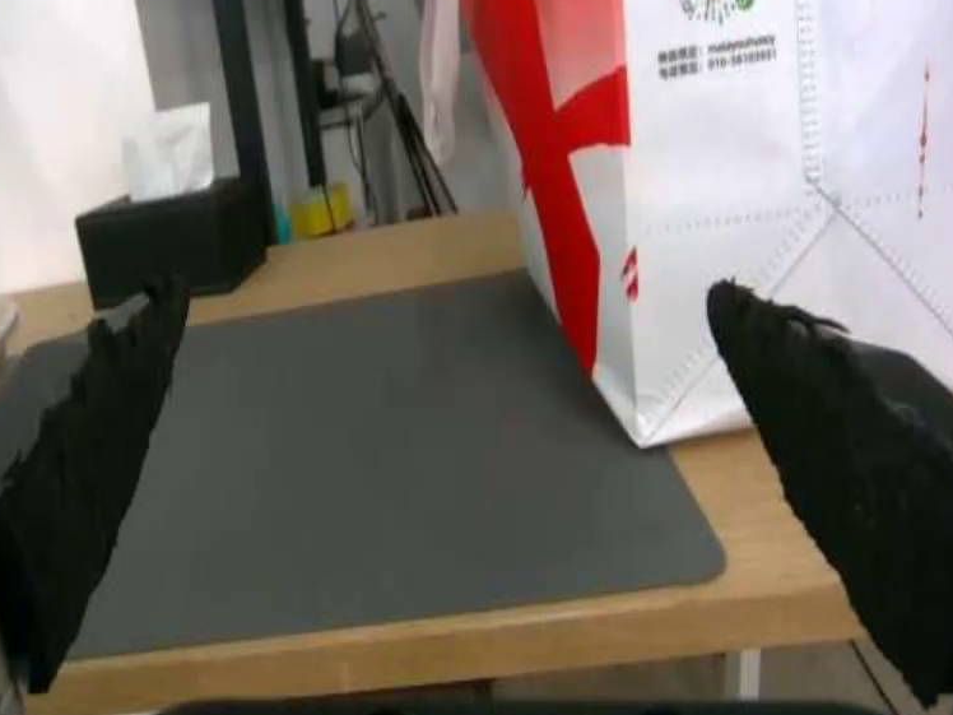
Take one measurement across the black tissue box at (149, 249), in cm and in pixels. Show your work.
Physical size ~ 22.8 cm
Edges: (84, 262), (263, 228)
Apparent size = sqrt((263 - 84)**2 + (262 - 228)**2) = 182 px
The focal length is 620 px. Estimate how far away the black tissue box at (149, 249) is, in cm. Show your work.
Depth = focal length * physical size / apparent size = 620 * 22.8 / 182 = 77.7 cm
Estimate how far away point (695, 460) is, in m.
0.355
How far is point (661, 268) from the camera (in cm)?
33.7
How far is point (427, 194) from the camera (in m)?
3.275
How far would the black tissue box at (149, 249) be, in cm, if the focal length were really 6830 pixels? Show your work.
Depth = focal length * physical size / apparent size = 6830 * 22.8 / 182 = 855.6 cm
